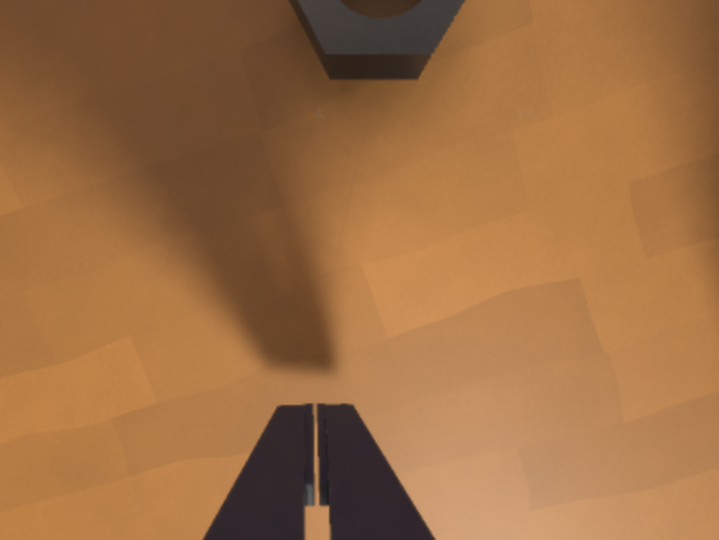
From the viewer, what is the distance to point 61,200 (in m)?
0.099

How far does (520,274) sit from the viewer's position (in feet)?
0.343

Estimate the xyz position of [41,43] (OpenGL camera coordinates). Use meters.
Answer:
(-0.070, 0.050, -0.094)

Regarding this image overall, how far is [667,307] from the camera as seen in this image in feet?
0.349

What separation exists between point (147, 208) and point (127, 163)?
1.1 cm

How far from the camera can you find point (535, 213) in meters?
0.102

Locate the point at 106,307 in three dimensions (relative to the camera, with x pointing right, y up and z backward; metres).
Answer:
(-0.062, -0.009, -0.103)

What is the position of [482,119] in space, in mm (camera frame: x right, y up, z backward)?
(26, 32, -99)

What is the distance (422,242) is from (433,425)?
0.044m

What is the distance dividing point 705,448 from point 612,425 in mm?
22

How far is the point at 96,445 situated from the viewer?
108 millimetres

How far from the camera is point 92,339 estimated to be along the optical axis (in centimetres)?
10.4

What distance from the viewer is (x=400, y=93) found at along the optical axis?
0.321ft

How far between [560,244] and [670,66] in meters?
0.041

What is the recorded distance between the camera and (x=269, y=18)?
95mm

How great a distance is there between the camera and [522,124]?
0.326 ft

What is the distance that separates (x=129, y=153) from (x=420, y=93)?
2.59 inches
